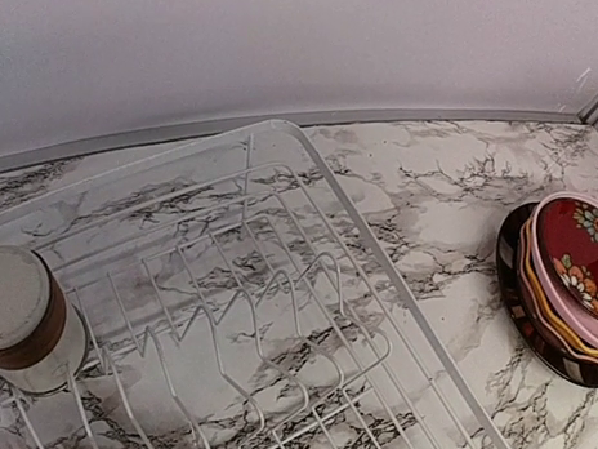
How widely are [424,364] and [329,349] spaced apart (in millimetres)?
86

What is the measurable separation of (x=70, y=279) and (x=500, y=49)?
550 millimetres

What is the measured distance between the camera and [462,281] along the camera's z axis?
0.403 metres

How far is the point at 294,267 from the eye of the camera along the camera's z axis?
1.235ft

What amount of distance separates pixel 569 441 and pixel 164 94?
1.748 feet

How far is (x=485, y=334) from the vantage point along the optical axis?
37.6 centimetres

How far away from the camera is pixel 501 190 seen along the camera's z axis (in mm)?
488

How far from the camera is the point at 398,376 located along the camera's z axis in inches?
13.35

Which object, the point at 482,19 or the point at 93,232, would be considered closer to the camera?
the point at 93,232

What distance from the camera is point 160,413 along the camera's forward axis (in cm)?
28.8

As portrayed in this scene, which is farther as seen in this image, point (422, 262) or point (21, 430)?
point (422, 262)

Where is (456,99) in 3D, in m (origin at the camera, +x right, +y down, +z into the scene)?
(0.216, -0.176, 0.562)

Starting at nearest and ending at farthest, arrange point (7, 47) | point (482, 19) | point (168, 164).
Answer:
1. point (7, 47)
2. point (168, 164)
3. point (482, 19)

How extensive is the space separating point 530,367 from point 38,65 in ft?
1.784

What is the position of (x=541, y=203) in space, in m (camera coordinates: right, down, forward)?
(0.247, -0.026, 0.397)

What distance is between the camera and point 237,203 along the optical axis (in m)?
0.401

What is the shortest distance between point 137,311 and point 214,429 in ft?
0.362

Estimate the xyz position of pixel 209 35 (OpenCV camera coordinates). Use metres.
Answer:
(-0.085, -0.177, 0.377)

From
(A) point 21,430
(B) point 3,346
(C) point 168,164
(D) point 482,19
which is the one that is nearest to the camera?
(B) point 3,346

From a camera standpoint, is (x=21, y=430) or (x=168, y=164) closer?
(x=21, y=430)

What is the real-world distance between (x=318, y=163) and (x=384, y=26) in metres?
0.165

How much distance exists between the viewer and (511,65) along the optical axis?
52.6 cm

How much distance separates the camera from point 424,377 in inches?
13.49
